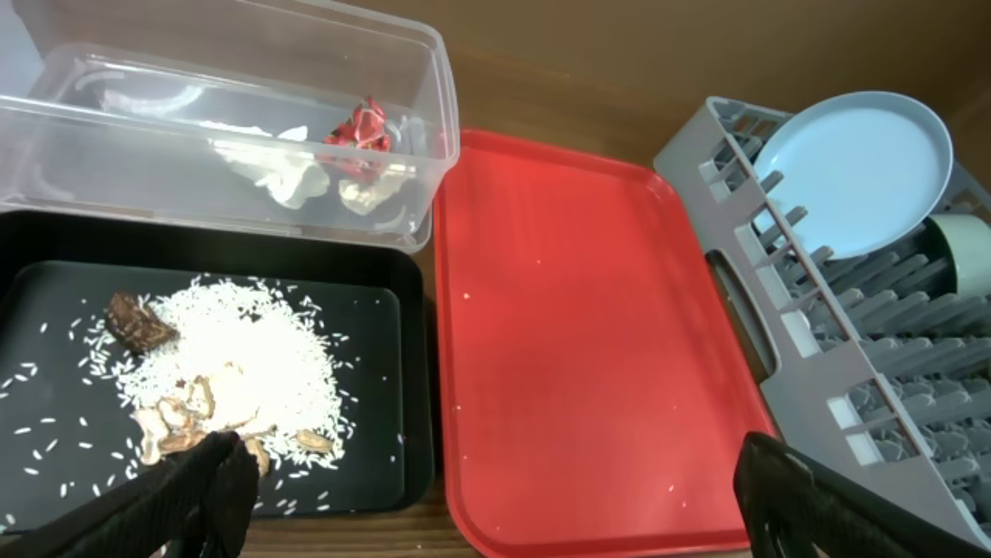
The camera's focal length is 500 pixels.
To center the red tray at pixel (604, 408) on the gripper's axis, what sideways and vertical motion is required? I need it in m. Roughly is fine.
0.09 right, then 0.20 down

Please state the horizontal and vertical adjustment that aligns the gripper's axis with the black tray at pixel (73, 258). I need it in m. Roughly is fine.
0.28 left, then 0.06 down

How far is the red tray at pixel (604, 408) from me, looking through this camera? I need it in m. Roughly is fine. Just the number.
0.41

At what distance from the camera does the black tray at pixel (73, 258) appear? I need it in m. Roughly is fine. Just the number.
0.33

